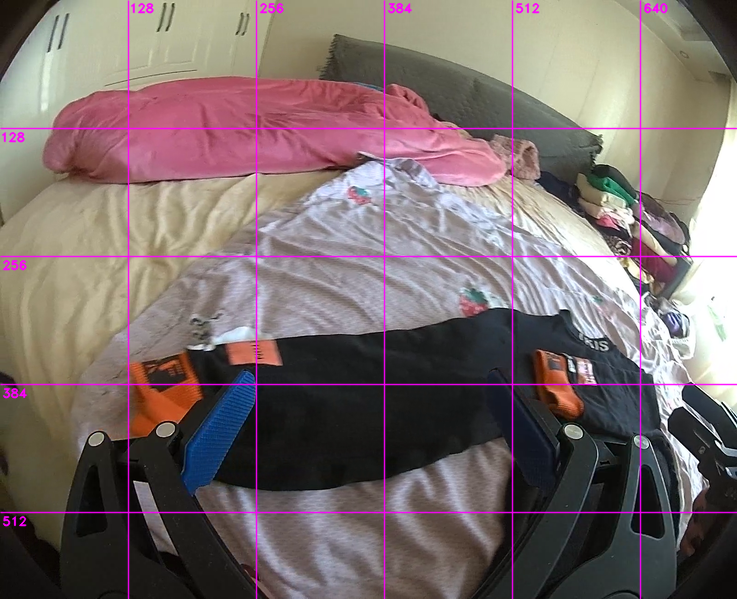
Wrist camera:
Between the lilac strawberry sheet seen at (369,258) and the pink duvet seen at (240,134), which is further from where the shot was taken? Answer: The pink duvet.
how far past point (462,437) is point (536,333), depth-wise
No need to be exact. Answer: 132 millimetres.
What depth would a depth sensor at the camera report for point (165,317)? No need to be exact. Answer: 227 millimetres.
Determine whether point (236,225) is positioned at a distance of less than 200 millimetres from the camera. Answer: No.
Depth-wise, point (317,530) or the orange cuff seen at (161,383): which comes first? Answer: Point (317,530).
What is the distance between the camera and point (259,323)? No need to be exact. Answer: 247 millimetres.
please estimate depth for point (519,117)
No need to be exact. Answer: 1510 millimetres.
